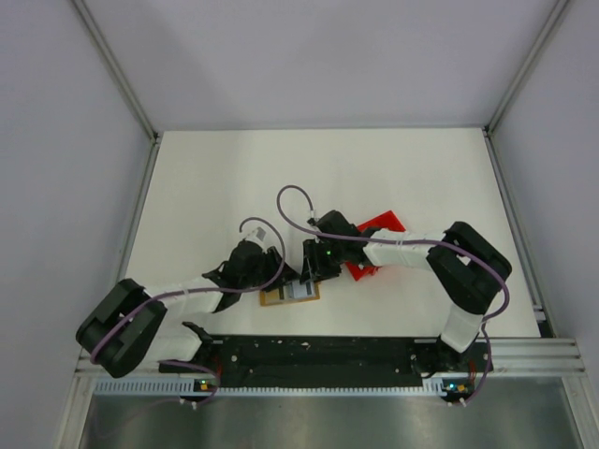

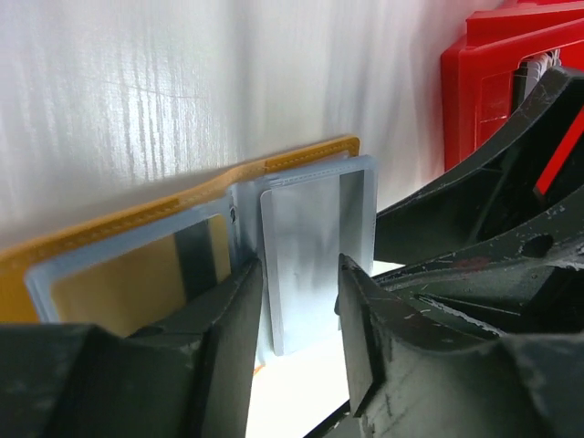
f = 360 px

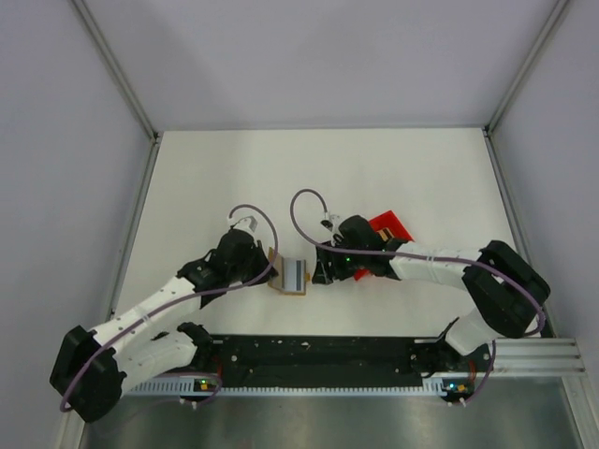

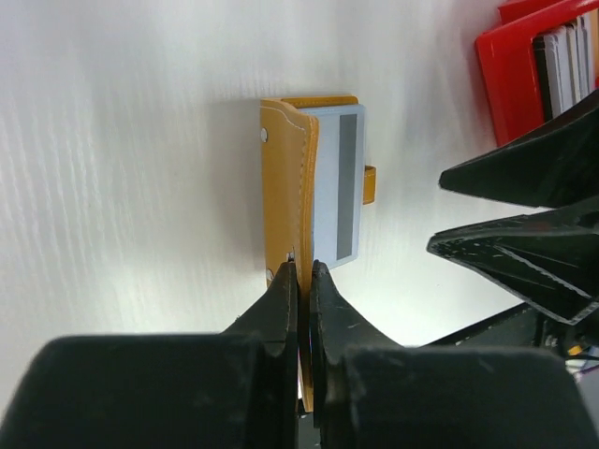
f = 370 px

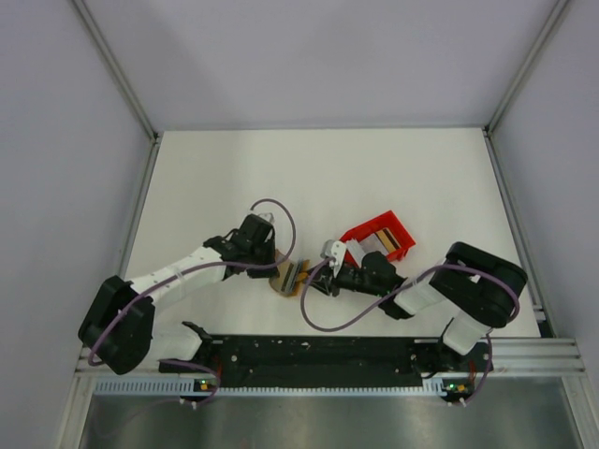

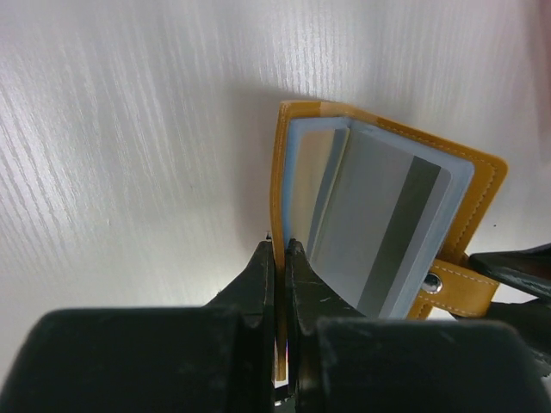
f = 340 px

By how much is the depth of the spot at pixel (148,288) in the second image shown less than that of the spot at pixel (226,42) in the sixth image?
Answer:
2.2 cm
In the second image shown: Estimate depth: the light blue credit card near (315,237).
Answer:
Approximately 16.1 cm
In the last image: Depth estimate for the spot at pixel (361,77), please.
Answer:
Approximately 16.1 cm
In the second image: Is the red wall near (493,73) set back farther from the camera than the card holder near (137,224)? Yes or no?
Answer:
Yes
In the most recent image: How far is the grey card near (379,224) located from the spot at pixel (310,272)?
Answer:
Approximately 5.6 cm
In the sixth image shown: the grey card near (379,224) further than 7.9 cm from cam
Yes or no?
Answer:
Yes
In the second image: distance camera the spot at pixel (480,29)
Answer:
Approximately 21.6 cm
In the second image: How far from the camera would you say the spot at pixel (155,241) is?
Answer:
Approximately 11.3 cm
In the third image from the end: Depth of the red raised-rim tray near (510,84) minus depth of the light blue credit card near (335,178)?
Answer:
Approximately 3.3 cm
